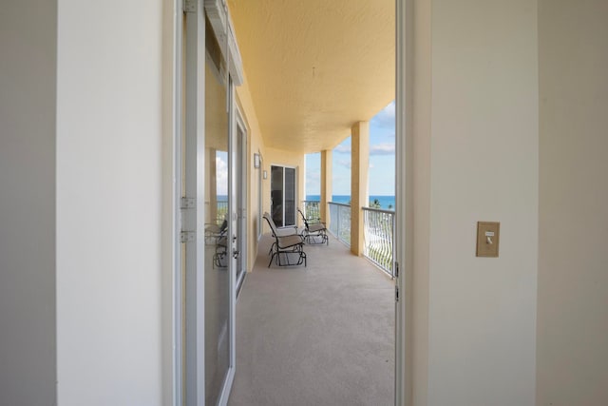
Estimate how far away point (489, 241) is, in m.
0.853
